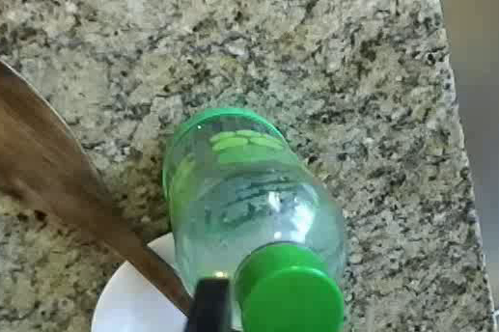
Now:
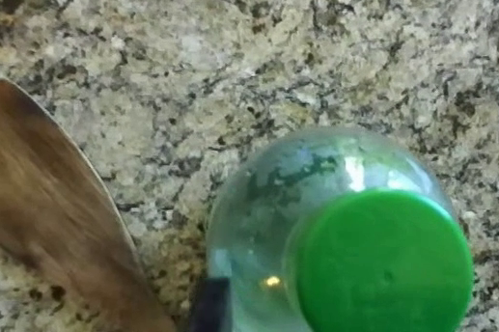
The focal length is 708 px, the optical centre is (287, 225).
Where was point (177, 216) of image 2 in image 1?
[133, 151]
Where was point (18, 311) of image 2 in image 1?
[10, 230]
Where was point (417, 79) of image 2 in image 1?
[329, 31]
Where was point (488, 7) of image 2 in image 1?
out of view
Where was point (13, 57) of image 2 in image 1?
out of view
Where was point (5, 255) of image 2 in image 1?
out of view
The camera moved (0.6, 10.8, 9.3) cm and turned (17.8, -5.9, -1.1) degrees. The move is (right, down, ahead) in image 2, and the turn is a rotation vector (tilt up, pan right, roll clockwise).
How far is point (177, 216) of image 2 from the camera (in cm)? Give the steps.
Match in image 1: (133, 151)
Lens distortion: small
With the camera's turn undone = (133, 151) rotated by (-17.8, 5.9, 1.1) degrees = (206, 371)
Parallax in y = 371 - 216 = 155 px
Pixels from centre = 371 - 225 = 146 px
Depth = (focal length * move down - pixels from centre * move ahead) / parallax = (708 * 10.8 - 146 * 9.3) / 155 = (7646.4 - 1357.8) / 155 = 6288.6 / 155 = 40.6 cm
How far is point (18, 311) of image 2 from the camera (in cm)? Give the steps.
Match in image 1: (10, 230)
Lens distortion: small
With the camera's turn undone = (10, 230) rotated by (-17.8, 5.9, 1.1) degrees = (78, 449)
Parallax in y = 449 - 311 = 138 px
Pixels from centre = 449 - 225 = 224 px
Depth = (focal length * move down - pixels from centre * move ahead) / parallax = (708 * 10.8 - 224 * 9.3) / 138 = (7646.4 - 2083.2) / 138 = 5563.2 / 138 = 40.3 cm
